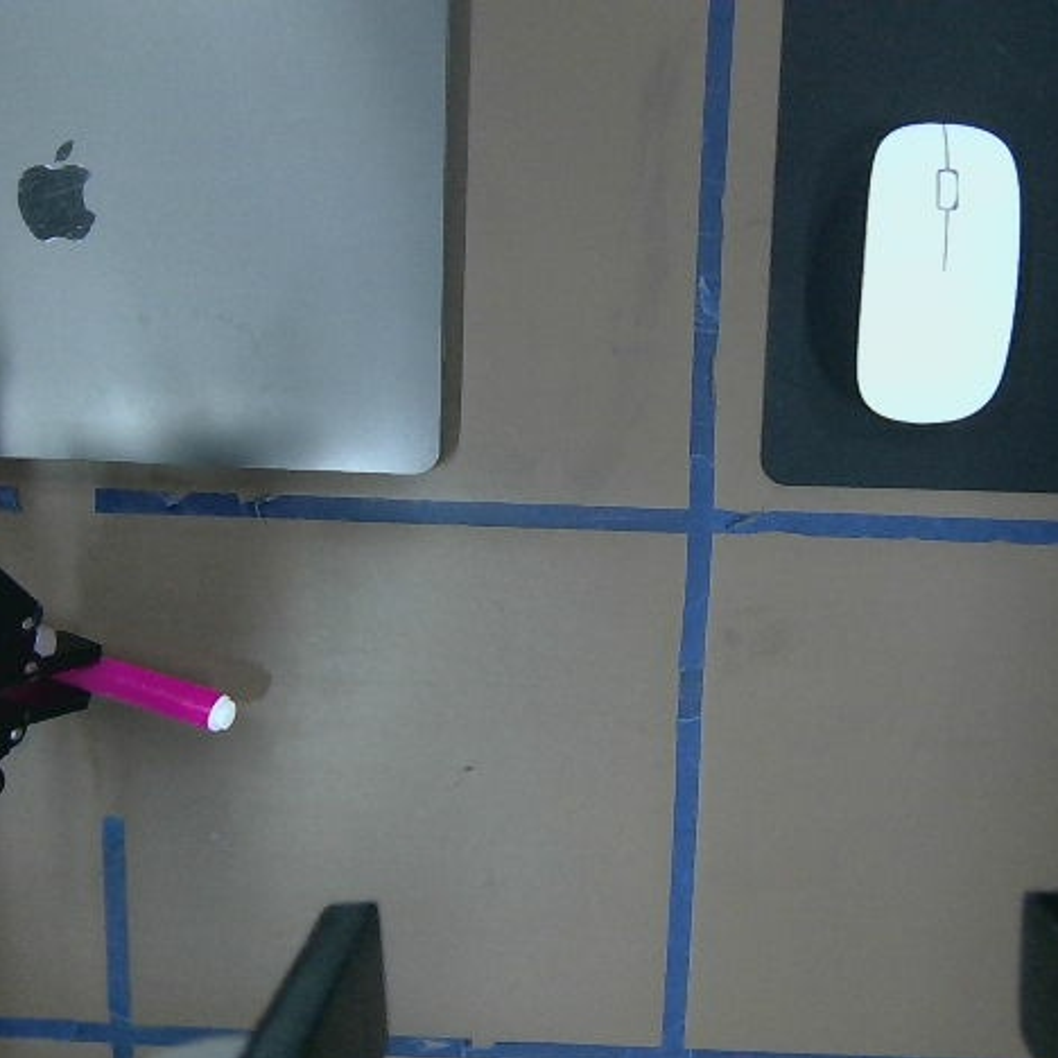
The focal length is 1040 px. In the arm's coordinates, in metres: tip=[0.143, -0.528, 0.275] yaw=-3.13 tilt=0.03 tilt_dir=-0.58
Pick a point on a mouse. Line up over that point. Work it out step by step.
Mouse: pixel (941, 227)
Spot straight below the gripper: (666, 631)
Offset right in the picture ≈ 0.105 m
Offset up in the picture ≈ 0.158 m
Picture right, in the arm's axes = (cos(yaw), sin(yaw)) = (cos(-3.13), sin(-3.13)) = (-1.000, -0.012)
Picture up, in the arm's axes = (-sin(yaw), cos(yaw)) = (0.012, -1.000)
Move = offset right * picture right + offset up * picture up = 0.105 * (-1.000, -0.012) + 0.158 * (0.012, -1.000) = (-0.103, -0.159) m
New position = tip + move = (0.143, -0.528) + (-0.103, -0.159) = (0.040, -0.687) m
Length of the move = sqrt((-0.103)^2 + (-0.159)^2) = 0.189 m
Lined up before the move (within 0.02 m)? 0.189 >= 0.02, so no
